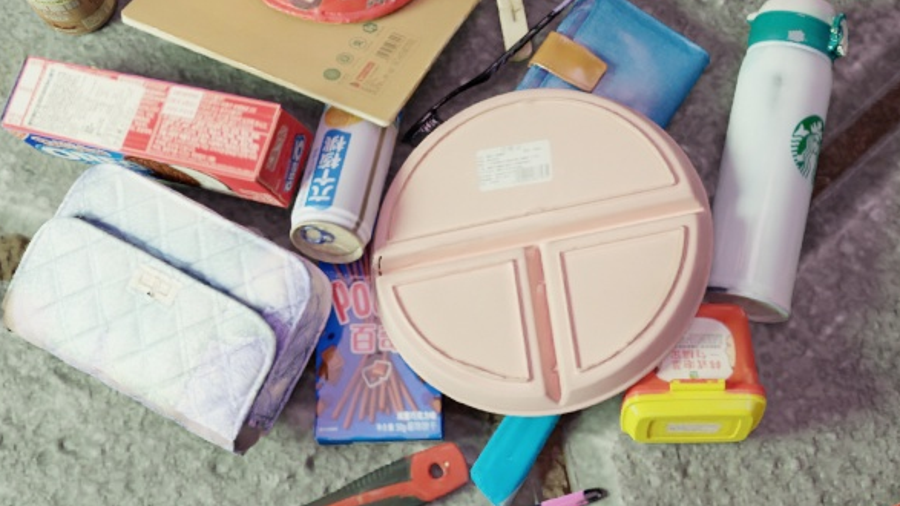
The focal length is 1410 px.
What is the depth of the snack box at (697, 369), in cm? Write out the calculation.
Edge pixels: (622, 400), (766, 400)
Physical size ≈ 9.5 cm
Size in pixels = 766 - 622 = 144 px
Depth = focal length · physical size / size in pixels = 1410 · 9.5 / 144 = 93.0 cm
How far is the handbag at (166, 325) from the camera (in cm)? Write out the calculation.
Edge pixels: (39, 227), (303, 373)
Physical size ≈ 19.8 cm
Size in pixels = √((303 - 39)² + (373 - 227)²) = 302 px
Depth = focal length · physical size / size in pixels = 1410 · 19.8 / 302 = 92.4 cm
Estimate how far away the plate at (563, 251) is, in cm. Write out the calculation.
Edge pixels: (371, 255), (712, 255)
Physical size ≈ 22.2 cm
Size in pixels = 712 - 371 = 341 px
Depth = focal length · physical size / size in pixels = 1410 · 22.2 / 341 = 91.8 cm
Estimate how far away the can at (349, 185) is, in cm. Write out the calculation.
Edge pixels: (358, 118), (320, 262)
Physical size ≈ 10.1 cm
Size in pixels = √((358 - 320)² + (262 - 118)²) = 149 px
Depth = focal length · physical size / size in pixels = 1410 · 10.1 / 149 = 95.6 cm
